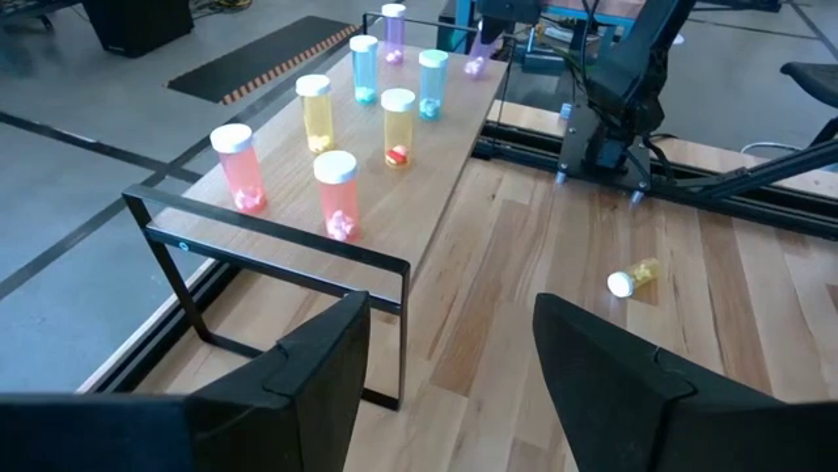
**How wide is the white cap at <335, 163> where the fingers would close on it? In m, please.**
0.026 m wide.

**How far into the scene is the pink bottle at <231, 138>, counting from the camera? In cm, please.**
Its depth is about 27.9 cm.

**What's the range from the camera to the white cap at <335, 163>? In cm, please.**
Looks like 26.4 cm.

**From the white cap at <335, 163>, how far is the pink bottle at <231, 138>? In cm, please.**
Somewhere around 7.7 cm.

